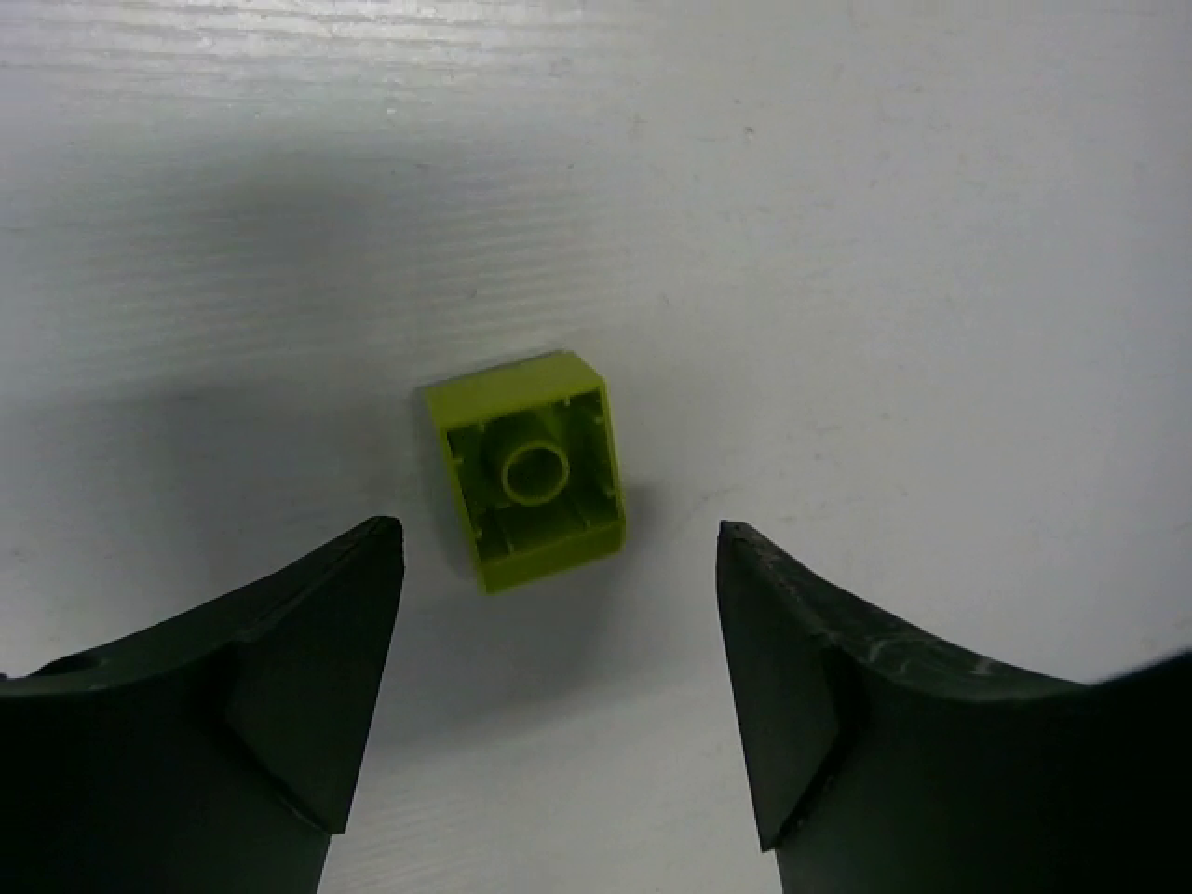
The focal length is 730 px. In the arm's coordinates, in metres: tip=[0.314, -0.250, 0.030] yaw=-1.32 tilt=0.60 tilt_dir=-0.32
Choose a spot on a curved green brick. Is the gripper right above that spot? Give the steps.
Curved green brick: pixel (524, 429)
Spot straight below the gripper: (555, 536)
Gap right in the image: about -0.007 m
Gap up in the image: about 0.026 m
Image right, in the arm's axes = (cos(yaw), sin(yaw)) = (cos(-1.32), sin(-1.32)) = (0.248, -0.969)
Image up, in the arm's axes = (-sin(yaw), cos(yaw)) = (0.969, 0.248)
Move = gap right * image right + gap up * image up = -0.007 * (0.248, -0.969) + 0.026 * (0.969, 0.248) = (0.023, 0.013) m
Target = tip + move = (0.314, -0.250) + (0.023, 0.013) = (0.337, -0.237) m
Distance to move = sqrt(0.023^2 + 0.013^2) = 0.026 m
Lined up (within 0.02 m)? 0.026 >= 0.02, so no
